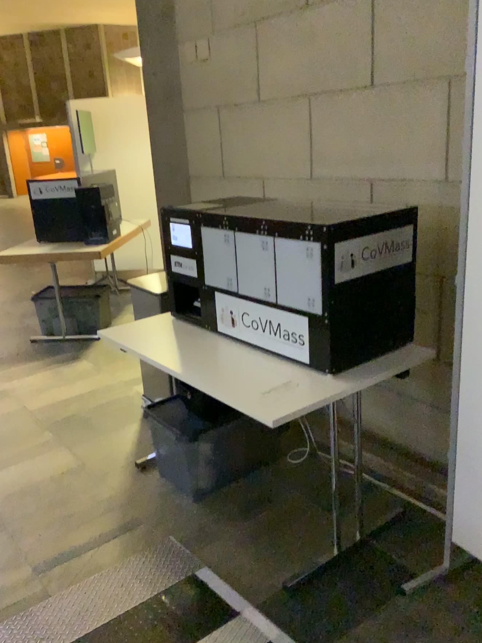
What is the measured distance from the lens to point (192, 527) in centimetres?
235

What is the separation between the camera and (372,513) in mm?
2383

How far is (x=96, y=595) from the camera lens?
2011 mm

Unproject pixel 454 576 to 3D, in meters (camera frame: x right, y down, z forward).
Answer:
(0.74, 0.88, 2.03)

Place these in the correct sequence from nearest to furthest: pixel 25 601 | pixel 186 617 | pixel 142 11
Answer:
pixel 186 617 → pixel 25 601 → pixel 142 11

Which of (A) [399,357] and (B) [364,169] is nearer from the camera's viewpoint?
(A) [399,357]

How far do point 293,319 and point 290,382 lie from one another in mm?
243

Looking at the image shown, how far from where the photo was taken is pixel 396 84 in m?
2.43

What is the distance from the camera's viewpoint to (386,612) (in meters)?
1.90

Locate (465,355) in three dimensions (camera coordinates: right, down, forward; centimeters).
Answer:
(70, 10, 182)

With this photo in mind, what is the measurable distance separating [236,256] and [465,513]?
3.97 ft

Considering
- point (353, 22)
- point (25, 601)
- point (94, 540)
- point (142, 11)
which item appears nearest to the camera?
point (25, 601)

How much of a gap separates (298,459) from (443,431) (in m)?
0.68

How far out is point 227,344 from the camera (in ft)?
7.62

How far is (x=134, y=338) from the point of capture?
2435 millimetres

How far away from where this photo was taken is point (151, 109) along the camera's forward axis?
3.73 metres

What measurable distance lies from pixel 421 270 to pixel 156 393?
142cm

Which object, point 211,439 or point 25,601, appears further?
point 211,439

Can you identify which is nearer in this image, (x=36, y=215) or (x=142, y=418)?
(x=142, y=418)

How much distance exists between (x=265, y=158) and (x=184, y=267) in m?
0.99

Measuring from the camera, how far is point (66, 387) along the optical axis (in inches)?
148

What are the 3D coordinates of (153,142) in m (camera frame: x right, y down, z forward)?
(-0.57, -1.18, 3.80)

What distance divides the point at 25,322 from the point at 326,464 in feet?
10.4
